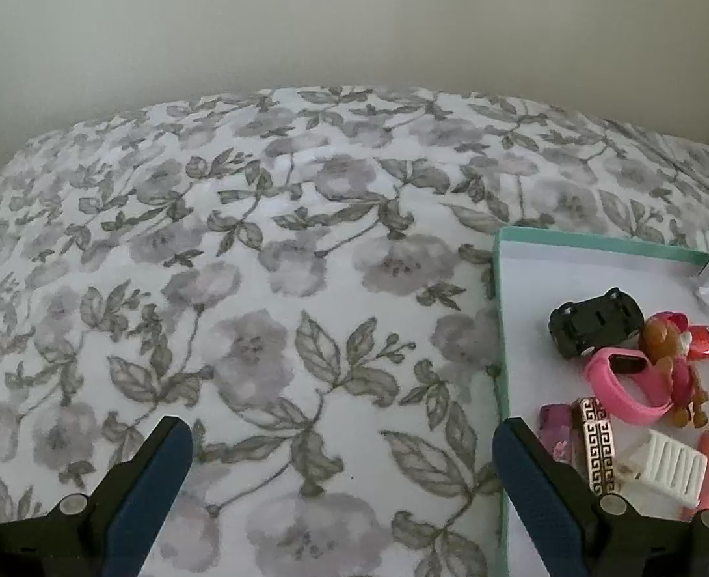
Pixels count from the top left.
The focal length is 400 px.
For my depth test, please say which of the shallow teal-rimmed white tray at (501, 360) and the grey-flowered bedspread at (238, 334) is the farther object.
grey-flowered bedspread
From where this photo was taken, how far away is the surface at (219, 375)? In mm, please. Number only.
250
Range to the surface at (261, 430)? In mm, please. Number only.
226
